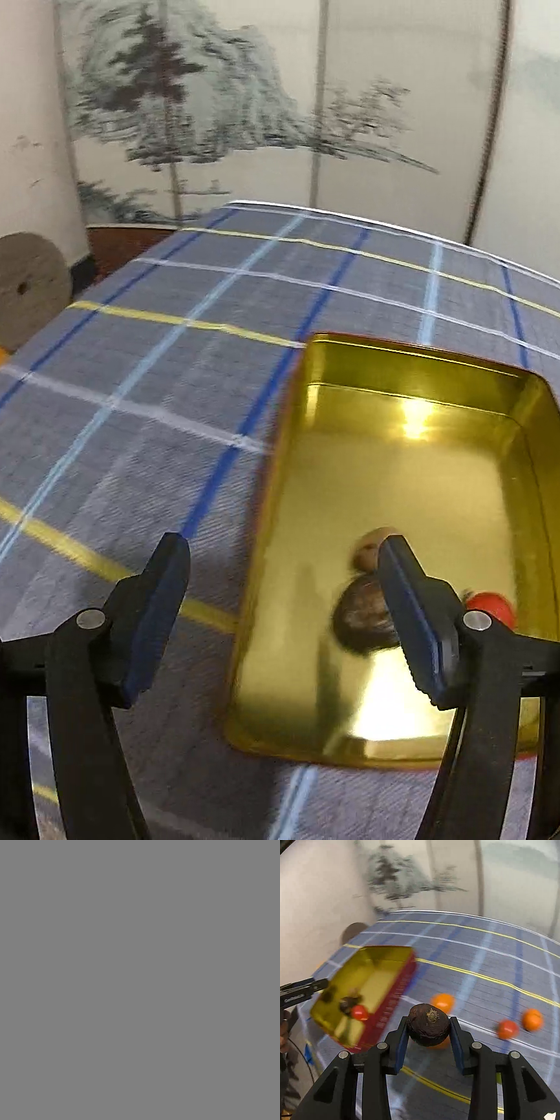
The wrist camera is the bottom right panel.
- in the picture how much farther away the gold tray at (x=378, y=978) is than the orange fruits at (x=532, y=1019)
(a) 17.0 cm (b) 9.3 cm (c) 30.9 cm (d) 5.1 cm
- (a)
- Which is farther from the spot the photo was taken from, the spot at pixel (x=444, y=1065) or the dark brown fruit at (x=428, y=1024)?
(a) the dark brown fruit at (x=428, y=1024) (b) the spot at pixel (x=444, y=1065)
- (b)
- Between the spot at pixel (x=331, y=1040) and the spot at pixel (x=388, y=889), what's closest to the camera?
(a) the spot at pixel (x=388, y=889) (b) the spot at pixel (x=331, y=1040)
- (b)
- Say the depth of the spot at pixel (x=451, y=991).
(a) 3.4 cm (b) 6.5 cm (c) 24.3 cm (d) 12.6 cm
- (c)
